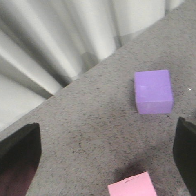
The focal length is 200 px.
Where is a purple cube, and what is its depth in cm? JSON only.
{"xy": [153, 91], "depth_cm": 33.4}
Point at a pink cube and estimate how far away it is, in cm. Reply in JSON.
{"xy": [132, 186], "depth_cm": 27.6}
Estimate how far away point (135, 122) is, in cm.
37.7
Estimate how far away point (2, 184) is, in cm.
7.0
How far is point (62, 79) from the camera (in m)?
0.470
